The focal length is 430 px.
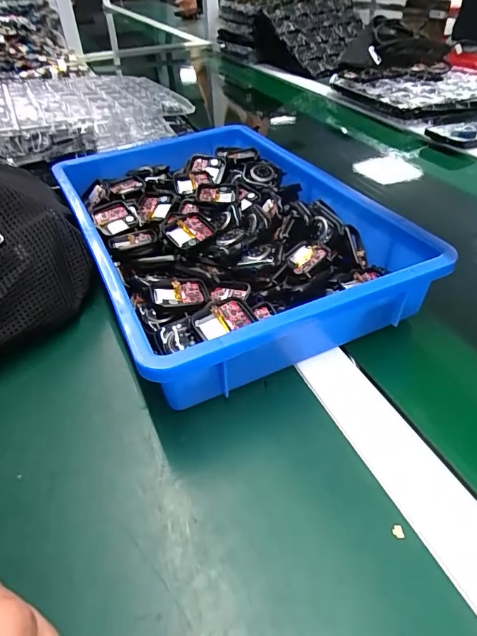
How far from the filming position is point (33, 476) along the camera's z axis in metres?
0.27

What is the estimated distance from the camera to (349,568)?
0.22m

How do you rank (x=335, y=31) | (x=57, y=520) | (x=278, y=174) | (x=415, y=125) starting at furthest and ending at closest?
(x=335, y=31), (x=415, y=125), (x=278, y=174), (x=57, y=520)

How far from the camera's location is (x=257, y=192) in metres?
0.46

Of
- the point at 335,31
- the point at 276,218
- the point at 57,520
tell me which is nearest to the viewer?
the point at 57,520

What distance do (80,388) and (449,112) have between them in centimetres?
77.5

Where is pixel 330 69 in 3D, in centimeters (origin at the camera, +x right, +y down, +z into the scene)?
(23.2, -62.7, 107.7)

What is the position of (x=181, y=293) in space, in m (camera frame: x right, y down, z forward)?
(-0.045, -0.019, 0.333)

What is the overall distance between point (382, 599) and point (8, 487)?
0.22 m

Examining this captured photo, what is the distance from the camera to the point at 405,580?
21.5 cm

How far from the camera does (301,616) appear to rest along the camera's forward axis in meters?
0.21

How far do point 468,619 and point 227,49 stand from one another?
1434 mm

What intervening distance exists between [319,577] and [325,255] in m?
0.23

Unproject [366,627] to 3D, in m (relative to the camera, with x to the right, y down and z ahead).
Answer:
(0.060, 0.146, 0.201)

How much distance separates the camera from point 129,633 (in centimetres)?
20.5

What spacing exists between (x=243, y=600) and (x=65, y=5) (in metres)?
1.67

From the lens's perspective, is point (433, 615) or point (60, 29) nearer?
point (433, 615)

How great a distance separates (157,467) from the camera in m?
0.27

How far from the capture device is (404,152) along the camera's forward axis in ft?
2.54

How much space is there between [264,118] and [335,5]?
1.120ft

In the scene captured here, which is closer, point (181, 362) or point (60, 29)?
point (181, 362)

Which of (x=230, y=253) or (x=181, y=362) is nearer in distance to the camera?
(x=181, y=362)

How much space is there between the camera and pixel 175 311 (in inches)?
12.37
